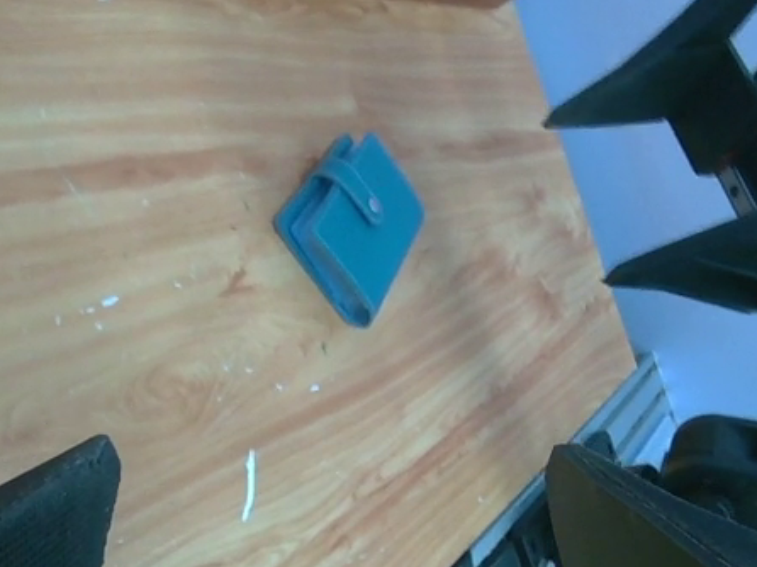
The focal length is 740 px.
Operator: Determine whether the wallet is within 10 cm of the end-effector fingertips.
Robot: nope
